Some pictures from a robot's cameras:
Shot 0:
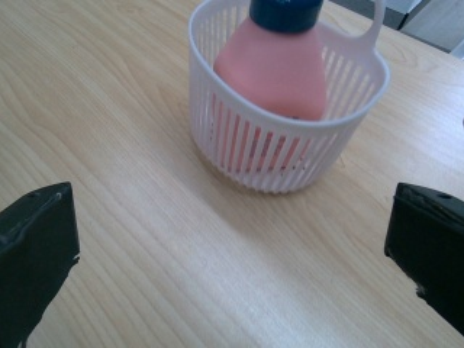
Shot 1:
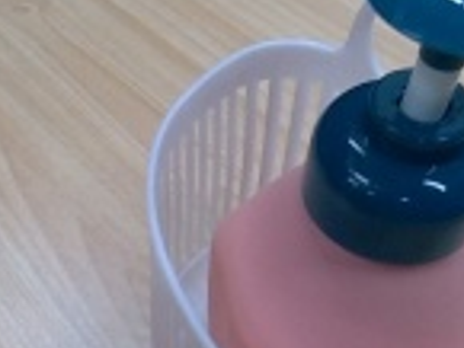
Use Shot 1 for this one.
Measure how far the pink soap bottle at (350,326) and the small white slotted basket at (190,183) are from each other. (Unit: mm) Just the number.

86

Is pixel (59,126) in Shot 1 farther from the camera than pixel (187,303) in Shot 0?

yes

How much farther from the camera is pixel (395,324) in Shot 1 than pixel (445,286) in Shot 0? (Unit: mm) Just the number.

79

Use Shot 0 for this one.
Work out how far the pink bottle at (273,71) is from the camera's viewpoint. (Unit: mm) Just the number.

185

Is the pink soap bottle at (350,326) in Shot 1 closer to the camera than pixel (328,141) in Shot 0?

yes

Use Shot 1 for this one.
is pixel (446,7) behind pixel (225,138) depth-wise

no

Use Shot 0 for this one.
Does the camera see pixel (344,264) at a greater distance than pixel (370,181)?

no

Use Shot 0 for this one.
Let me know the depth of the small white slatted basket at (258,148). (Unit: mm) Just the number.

194

